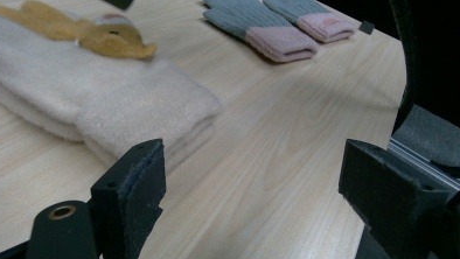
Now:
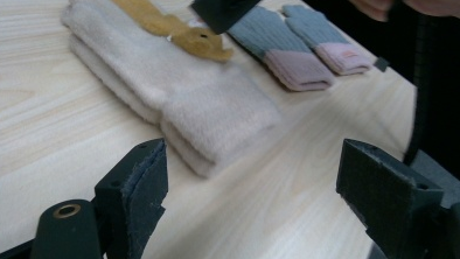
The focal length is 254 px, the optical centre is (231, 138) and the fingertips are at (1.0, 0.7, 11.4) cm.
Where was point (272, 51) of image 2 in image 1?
[252, 29]
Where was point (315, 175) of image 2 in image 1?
[311, 134]
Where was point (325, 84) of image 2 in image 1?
[309, 52]
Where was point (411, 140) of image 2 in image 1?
[405, 93]
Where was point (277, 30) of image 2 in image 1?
[255, 11]
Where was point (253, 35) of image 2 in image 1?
[233, 18]
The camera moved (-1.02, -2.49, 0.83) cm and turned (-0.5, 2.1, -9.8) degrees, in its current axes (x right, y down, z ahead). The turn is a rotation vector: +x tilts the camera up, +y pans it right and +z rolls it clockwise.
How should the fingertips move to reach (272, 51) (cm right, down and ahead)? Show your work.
In image 1: (252, 29)
Lens distortion: small
With the camera's turn undone = (252, 29) rotated by (0.5, -2.1, 9.8) degrees = (261, 31)
Parallax in y = 31 - 51 = -20 px
Pixels from centre = 31 - 138 = -107 px
Depth = (focal length · move down - pixels from centre · move ahead) / parallax = (254 · (-2.49) - (-107) · 0.83) / (-20) = (-632.46 - (-88.81)) / (-20) = -543.65 / (-20) = 27.2 cm
Right of the camera = (x - centre x) · depth / focal length = (272 - 231) · 27.2 / 254 = 4.4 cm
Down from the camera = (y - centre y) · depth / focal length = (51 - 138) · 27.2 / 254 = -9.3 cm
Offset = (right, down, depth) - fingertips = (4.4, -9.3, 27.2) - (1.0, 0.7, 11.4) = (3.4, -10.0, 15.8) cm
Between the fingers? no
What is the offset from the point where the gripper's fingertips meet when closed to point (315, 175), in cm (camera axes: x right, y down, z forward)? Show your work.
In image 1: (311, 134)
Lens distortion: small
With the camera's turn undone = (311, 134) rotated by (0.5, -2.1, 9.8) degrees = (301, 145)
Parallax in y = 145 - 175 = -30 px
Pixels from centre = 145 - 138 = 7 px
Depth = (focal length · move down - pixels from centre · move ahead) / parallax = (254 · (-2.49) - 7 · 0.83) / (-30) = (-632.46 - 5.81) / (-30) = -638.27 / (-30) = 21.3 cm
Right of the camera = (x - centre x) · depth / focal length = (315 - 231) · 21.3 / 254 = 7.0 cm
Down from the camera = (y - centre y) · depth / focal length = (175 - 138) · 21.3 / 254 = 3.1 cm
Offset = (right, down, depth) - fingertips = (7.0, 3.1, 21.3) - (1.0, 0.7, 11.4) = (6.0, 2.4, 9.9) cm
Between the fingers? no
